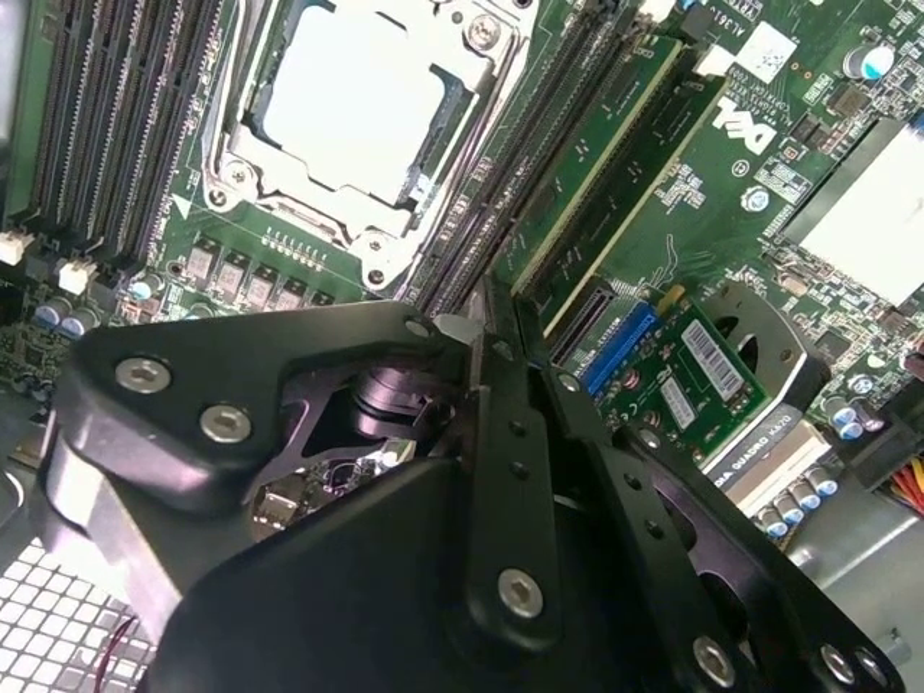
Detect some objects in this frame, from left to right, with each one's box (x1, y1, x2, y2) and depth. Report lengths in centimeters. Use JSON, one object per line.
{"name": "cylindrical capacitor", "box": [33, 297, 72, 328], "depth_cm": 19.7}
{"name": "black memory slot", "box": [33, 0, 92, 221], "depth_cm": 16.0}
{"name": "cylindrical capacitor", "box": [59, 308, 100, 339], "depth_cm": 19.9}
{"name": "black memory slot", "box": [66, 0, 134, 237], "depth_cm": 15.9}
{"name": "black memory slot", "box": [101, 1, 178, 254], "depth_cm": 16.1}
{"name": "black memory slot", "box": [127, 0, 221, 260], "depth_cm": 16.4}
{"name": "cylindrical capacitor", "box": [128, 274, 165, 302], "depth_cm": 19.1}
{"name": "blue connector slot", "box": [580, 302, 658, 396], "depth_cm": 19.3}
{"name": "small green circuit board", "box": [599, 297, 770, 463], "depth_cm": 16.2}
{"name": "cylindrical capacitor", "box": [758, 508, 788, 539], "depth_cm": 24.0}
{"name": "cylindrical capacitor", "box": [772, 494, 804, 526], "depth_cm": 23.4}
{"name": "cylindrical capacitor", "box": [790, 481, 821, 511], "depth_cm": 23.1}
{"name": "cylindrical capacitor", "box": [804, 466, 839, 498], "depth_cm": 22.7}
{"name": "cylindrical capacitor", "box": [821, 396, 856, 429], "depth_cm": 21.0}
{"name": "cylindrical capacitor", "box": [836, 420, 865, 442], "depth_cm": 21.2}
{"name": "cylindrical capacitor", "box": [843, 45, 895, 81], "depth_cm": 15.1}
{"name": "cylindrical capacitor", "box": [850, 398, 885, 433], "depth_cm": 20.6}

